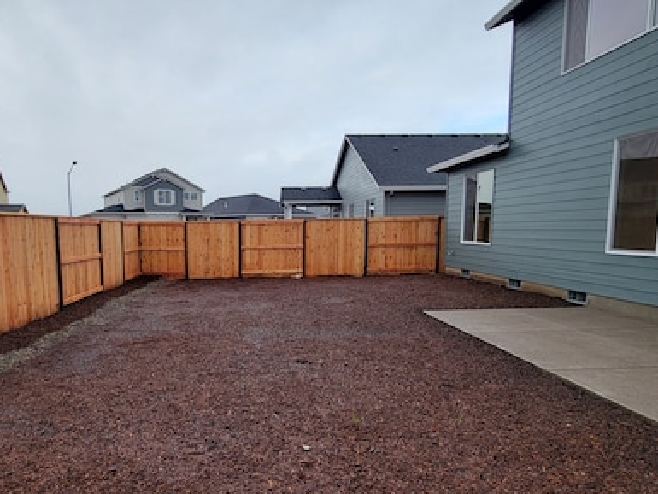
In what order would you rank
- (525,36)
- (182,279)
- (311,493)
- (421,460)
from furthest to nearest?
1. (182,279)
2. (525,36)
3. (421,460)
4. (311,493)

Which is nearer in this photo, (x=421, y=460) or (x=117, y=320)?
(x=421, y=460)

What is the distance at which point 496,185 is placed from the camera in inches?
425

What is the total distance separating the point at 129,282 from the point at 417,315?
7.58 m

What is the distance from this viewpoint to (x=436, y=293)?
32.3 feet

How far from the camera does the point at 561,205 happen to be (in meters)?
8.66

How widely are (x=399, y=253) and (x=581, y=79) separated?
6395 millimetres

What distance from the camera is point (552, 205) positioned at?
8885 millimetres

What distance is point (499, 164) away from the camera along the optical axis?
10715 mm

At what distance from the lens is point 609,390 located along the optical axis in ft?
13.1

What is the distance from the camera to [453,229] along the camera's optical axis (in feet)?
42.6

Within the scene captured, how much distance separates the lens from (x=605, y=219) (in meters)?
7.67

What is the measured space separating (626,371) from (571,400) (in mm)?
1119

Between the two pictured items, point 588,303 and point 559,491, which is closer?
point 559,491

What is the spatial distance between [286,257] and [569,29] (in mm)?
8035

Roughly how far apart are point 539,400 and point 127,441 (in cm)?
314

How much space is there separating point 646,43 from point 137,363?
794 cm

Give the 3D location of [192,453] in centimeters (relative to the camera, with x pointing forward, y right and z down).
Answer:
(258, -86, 130)

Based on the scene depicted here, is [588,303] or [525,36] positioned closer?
[588,303]

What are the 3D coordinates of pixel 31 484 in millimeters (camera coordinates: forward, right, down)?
(2108, -1621, 1296)

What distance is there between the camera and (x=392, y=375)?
4.29m

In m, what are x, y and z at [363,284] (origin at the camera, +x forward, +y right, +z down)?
(11.31, 0.74, 0.99)

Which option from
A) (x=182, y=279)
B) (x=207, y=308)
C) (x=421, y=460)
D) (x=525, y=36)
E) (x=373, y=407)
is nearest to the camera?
(x=421, y=460)
